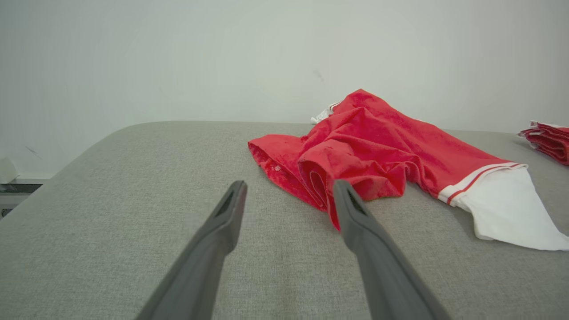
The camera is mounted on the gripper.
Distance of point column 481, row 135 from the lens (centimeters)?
Close to 47.7 cm.
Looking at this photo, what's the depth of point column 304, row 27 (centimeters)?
53.9 cm or so.
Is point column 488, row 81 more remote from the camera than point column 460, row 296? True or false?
True
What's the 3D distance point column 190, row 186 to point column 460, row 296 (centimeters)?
Roughly 28.6 cm.
